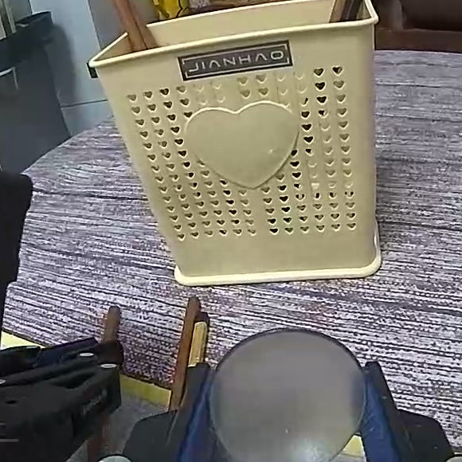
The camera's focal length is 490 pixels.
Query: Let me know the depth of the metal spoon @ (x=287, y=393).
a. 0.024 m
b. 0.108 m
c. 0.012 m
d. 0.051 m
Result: b
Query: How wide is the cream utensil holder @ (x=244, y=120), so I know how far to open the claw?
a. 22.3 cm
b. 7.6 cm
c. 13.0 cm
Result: c
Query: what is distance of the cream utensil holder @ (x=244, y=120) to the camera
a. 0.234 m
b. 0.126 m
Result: a
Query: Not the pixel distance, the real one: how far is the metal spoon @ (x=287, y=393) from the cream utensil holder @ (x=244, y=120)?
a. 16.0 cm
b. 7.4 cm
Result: a
